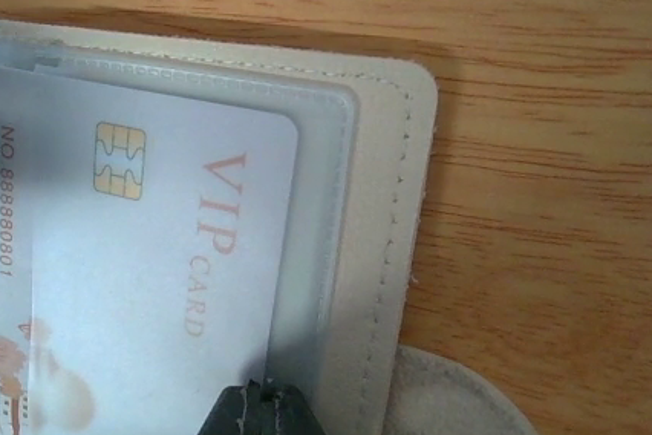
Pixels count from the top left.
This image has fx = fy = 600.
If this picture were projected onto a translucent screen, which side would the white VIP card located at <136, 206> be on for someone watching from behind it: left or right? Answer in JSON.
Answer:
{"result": "right"}
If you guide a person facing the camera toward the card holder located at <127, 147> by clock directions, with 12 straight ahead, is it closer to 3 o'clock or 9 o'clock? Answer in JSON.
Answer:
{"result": "3 o'clock"}
